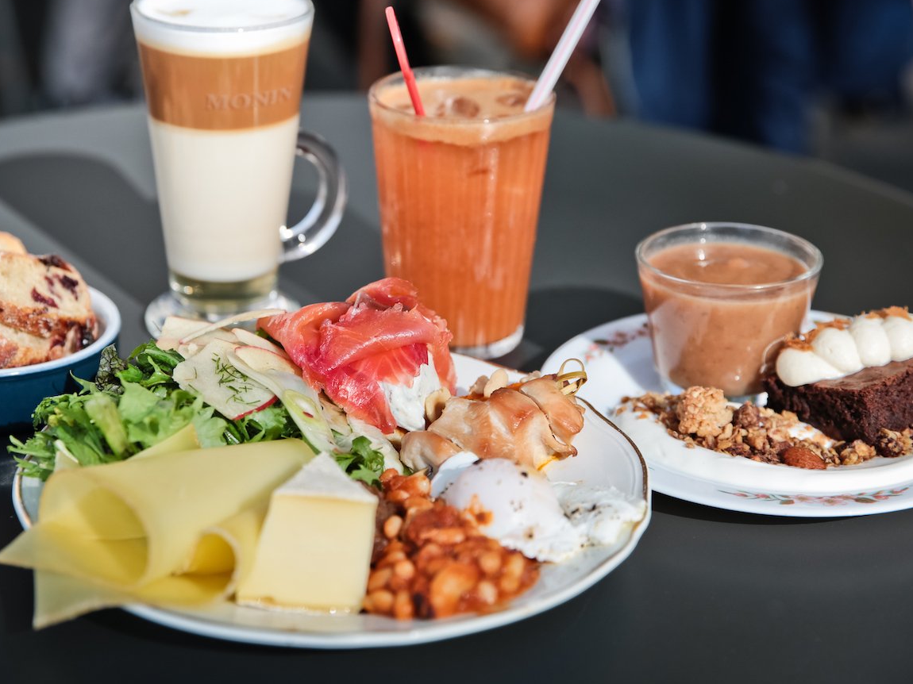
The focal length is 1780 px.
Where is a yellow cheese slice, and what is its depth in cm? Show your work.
Pixel: (150, 526)
Edge pixels: (0, 562), (312, 457)
Span in the image = √((312 − 0)² + (562 − 457)²) = 329 px
True span ≈ 11.8 cm
Depth = focal length × true span ÷ span in the image = 1780 × 11.8 ÷ 329 = 63.8 cm
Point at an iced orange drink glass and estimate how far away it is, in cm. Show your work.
Pixel: (463, 196)
Edge pixels: (446, 67), (482, 355)
Span in the image = √((482 − 446)² + (355 − 67)²) = 290 px
True span ≈ 13.9 cm
Depth = focal length × true span ÷ span in the image = 1780 × 13.9 ÷ 290 = 85.3 cm
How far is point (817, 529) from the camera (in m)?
0.704
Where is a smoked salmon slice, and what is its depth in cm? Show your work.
Pixel: (365, 347)
Edge pixels: (260, 328), (446, 347)
Span in the image = √((446 − 260)² + (347 − 328)²) = 187 px
True span ≈ 7.8 cm
Depth = focal length × true span ÷ span in the image = 1780 × 7.8 ÷ 187 = 74.2 cm
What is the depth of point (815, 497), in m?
0.705
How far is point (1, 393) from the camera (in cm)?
74.1
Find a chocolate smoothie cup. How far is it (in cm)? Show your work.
Pixel: (724, 300)
Edge pixels: (657, 366), (791, 234)
Span in the image = √((791 − 657)² + (366 − 234)²) = 188 px
True span ≈ 8.4 cm
Depth = focal length × true span ÷ span in the image = 1780 × 8.4 ÷ 188 = 79.5 cm
